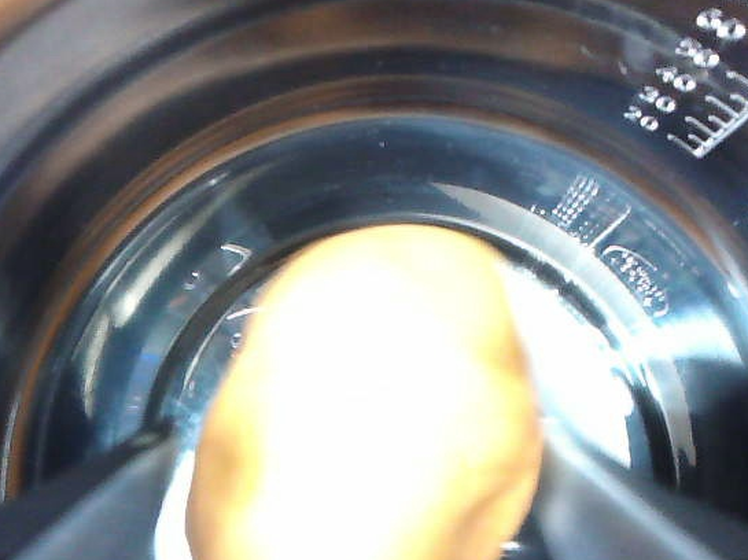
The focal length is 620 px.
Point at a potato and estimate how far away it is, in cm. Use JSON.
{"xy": [367, 424], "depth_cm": 8.8}
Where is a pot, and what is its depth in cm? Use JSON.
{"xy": [32, 191], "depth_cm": 12.8}
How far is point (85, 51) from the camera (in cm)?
11.1
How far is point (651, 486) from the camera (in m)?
0.087
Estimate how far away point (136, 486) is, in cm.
9.2
